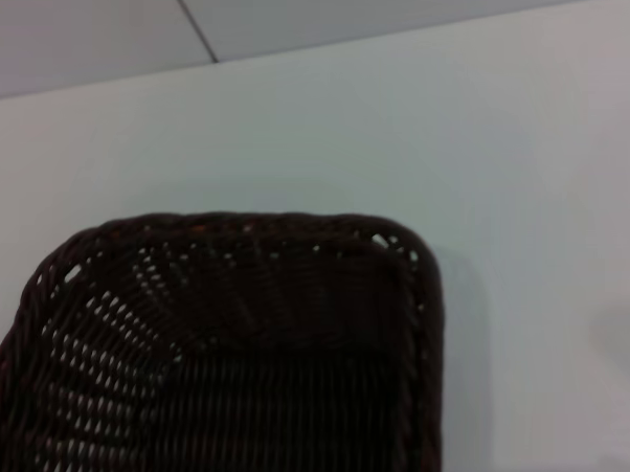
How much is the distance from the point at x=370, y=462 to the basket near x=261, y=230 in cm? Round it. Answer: My estimate is 13 centimetres.
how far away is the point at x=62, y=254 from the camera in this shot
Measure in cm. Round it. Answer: Somewhere near 32 centimetres.
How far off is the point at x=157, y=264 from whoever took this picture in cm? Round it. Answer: 33 centimetres from the camera.
